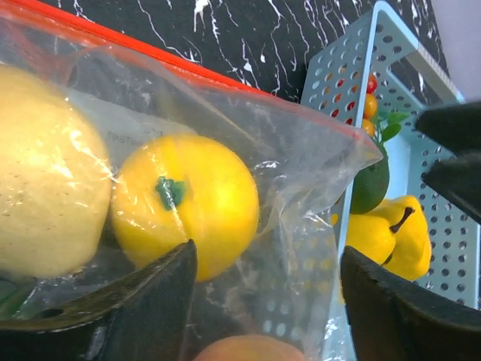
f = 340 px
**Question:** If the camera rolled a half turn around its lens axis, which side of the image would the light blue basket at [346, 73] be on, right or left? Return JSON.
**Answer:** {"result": "left"}

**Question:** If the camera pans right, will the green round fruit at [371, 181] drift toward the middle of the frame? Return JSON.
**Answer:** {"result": "yes"}

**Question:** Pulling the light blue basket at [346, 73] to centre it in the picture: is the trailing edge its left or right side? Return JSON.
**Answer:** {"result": "right"}

